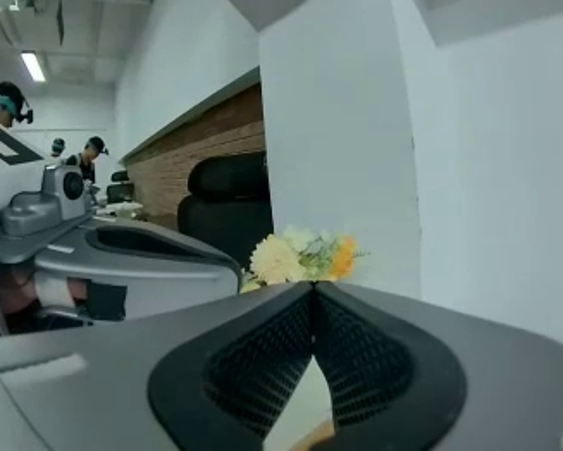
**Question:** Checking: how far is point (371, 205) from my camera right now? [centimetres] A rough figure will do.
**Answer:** Approximately 44 cm.

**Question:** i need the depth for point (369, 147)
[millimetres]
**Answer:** Approximately 413 mm.

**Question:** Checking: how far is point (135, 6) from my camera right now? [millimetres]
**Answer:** Approximately 2143 mm.

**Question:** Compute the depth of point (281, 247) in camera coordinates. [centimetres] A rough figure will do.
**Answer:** Approximately 37 cm.

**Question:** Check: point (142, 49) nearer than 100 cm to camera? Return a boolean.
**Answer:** False

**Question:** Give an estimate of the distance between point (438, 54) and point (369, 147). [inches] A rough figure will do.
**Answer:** Approximately 11 in.

